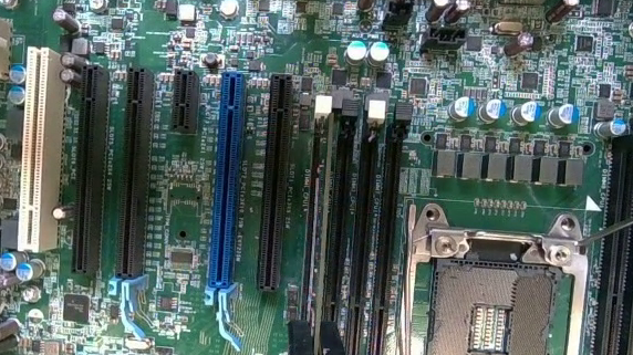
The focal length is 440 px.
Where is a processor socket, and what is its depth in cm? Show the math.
Location: (494, 314)
Endpoints: (400, 304), (583, 317)
Span in pixels = sqrt((583 - 400)**2 + (317 - 304)**2) = 183 px
True span ~ 7.7 cm
Distance = focal length * true span / span in pixels = 440 * 7.7 / 183 = 18.5 cm
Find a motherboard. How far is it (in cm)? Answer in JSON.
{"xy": [179, 215], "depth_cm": 19.2}
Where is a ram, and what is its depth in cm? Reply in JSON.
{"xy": [321, 303], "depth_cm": 18.5}
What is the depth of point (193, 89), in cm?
18.4
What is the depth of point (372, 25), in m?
0.184
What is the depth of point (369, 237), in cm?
18.5
